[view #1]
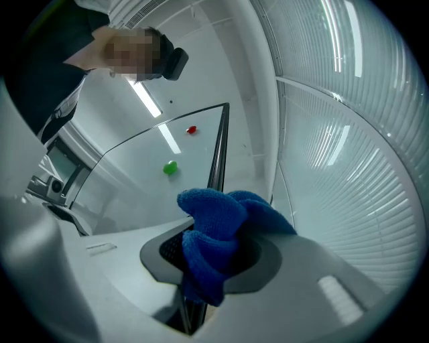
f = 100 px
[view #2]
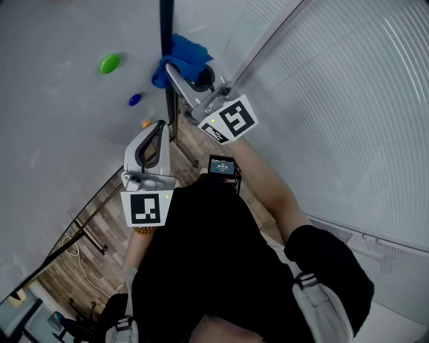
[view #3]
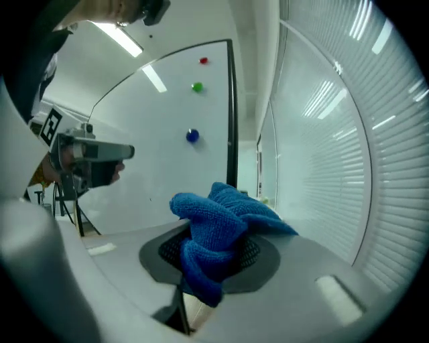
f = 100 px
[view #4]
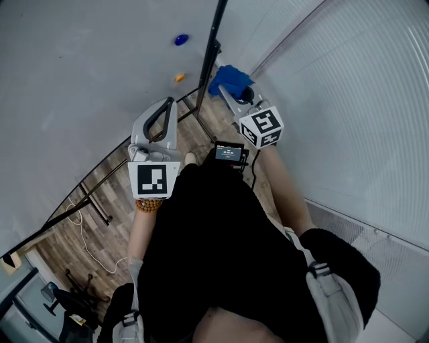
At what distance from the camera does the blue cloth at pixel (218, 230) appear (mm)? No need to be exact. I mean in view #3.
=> approx. 69 mm
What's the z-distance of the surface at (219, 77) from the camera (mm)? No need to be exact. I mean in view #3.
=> approx. 223 mm
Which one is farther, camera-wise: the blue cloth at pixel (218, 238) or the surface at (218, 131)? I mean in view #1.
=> the surface at (218, 131)
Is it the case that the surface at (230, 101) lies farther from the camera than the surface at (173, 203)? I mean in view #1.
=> yes
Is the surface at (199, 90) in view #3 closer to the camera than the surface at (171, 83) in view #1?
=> yes
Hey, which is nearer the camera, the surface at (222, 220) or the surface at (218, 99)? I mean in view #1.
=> the surface at (222, 220)
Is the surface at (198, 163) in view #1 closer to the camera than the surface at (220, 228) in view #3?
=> no
